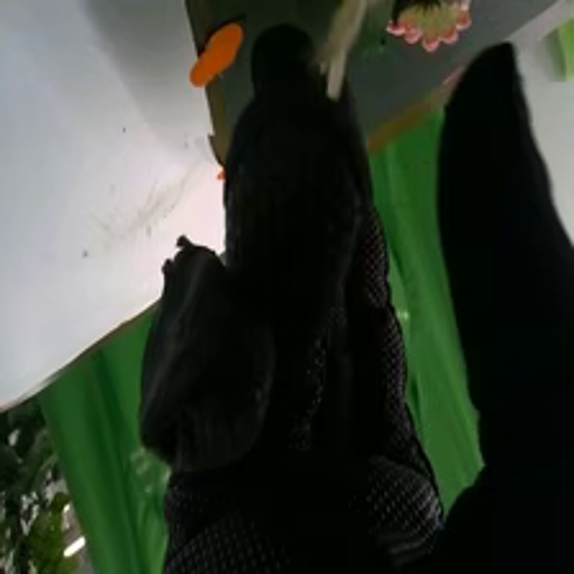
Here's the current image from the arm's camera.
### The spot at pixel (114,216) and the spot at pixel (57,308): distance? I need it in meters. Just the number.
0.096

### Compare the depth of the spot at pixel (67,142) and the spot at pixel (62,306); which is closer to the camera?
spot at pixel (67,142)

### How far off is the spot at pixel (67,142) from the spot at pixel (80,257)? I need it in meters. Just the number.
0.080

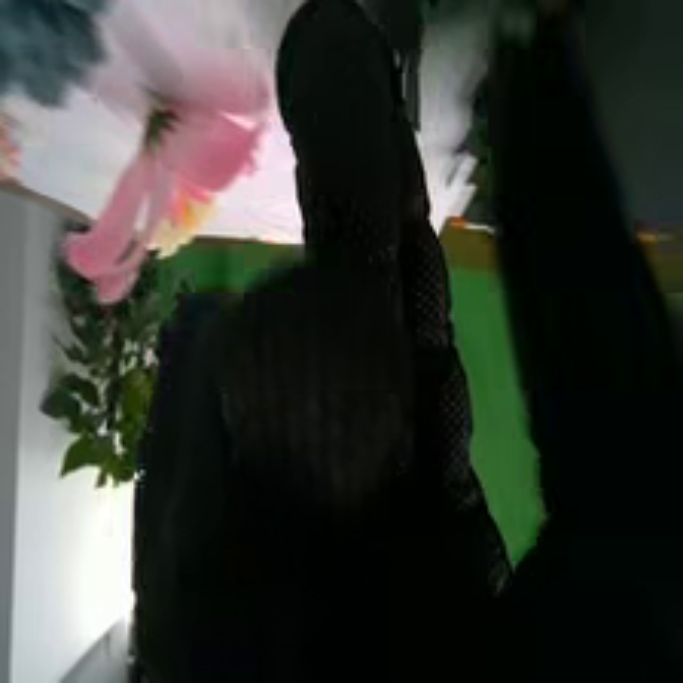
### The pink flower near (205,150) and the spot at pixel (7,440): distance? I need it in meters. Just the number.
3.063

### Compare the depth of the pink flower near (205,150) and the spot at pixel (7,440); which is closer to the camera?
pink flower near (205,150)

### How far off is the spot at pixel (74,632) from the spot at pixel (44,379)? I need it in meters. Just the number.
1.121

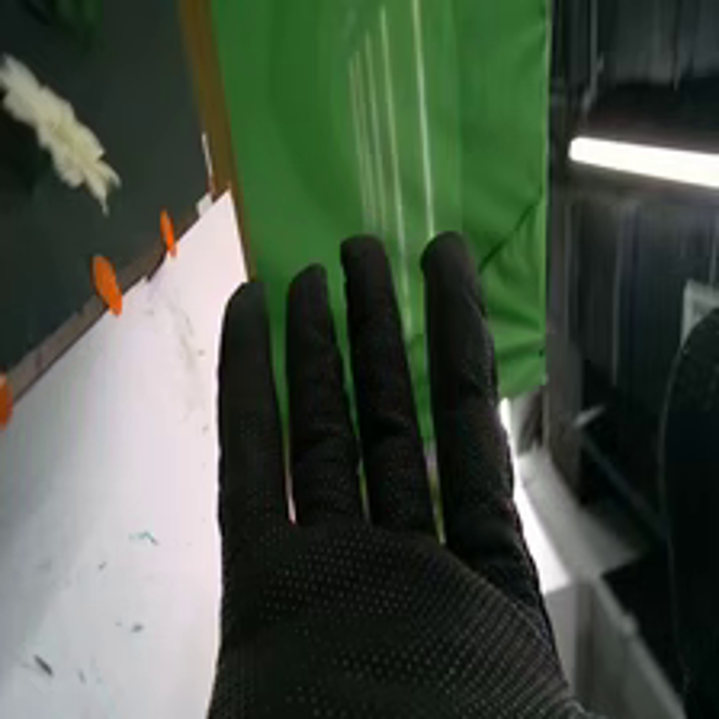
### The spot at pixel (146,162) and the spot at pixel (88,49): distance? I need it in meters. Just the number.
0.053

### Compare the depth of the spot at pixel (550,582) and the spot at pixel (88,49); which is closer to the camera?
spot at pixel (88,49)

### How far off is the spot at pixel (94,409) from the spot at pixel (550,582)? I need it in meters. Just the number.
3.323

